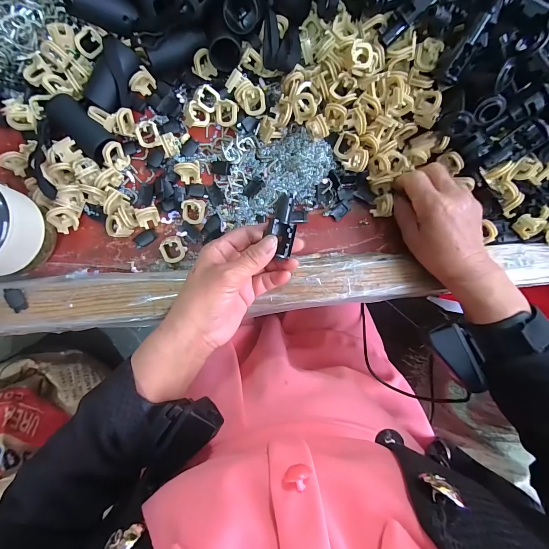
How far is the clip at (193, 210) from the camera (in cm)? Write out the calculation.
Opposite edges: (194, 198), (194, 225)
Real size ≈ 2.6 cm
Size in the image = 225 - 198 = 27 px
Focal length ≈ 300 px
Depth = focal length · real size / size in the image = 300 · 2.6 / 27 = 28.9 cm
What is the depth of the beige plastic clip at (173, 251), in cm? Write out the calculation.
Opposite edges: (165, 238), (180, 261)
Real size ≈ 2.7 cm
Size in the image = √((180 - 165)² + (261 - 238)²) = 27 px
Depth = focal length · real size / size in the image = 300 · 2.7 / 27 = 30.0 cm
